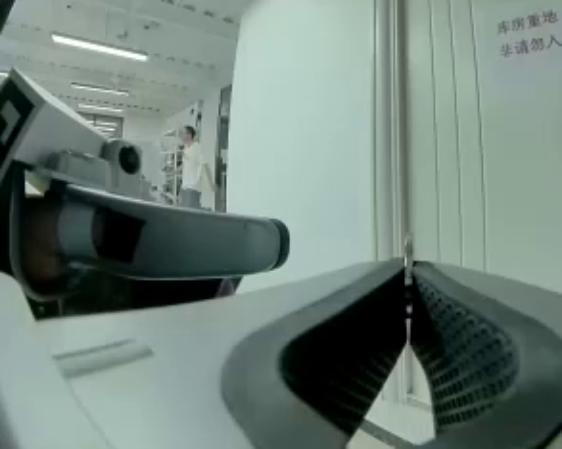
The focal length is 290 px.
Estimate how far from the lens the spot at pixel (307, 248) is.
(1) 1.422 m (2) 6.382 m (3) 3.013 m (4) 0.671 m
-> (1) 1.422 m
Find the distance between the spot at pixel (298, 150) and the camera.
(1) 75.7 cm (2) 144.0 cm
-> (2) 144.0 cm
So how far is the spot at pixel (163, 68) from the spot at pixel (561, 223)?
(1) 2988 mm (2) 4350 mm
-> (2) 4350 mm
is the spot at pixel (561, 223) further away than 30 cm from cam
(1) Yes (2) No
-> (1) Yes
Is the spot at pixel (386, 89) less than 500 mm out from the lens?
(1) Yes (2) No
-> (2) No
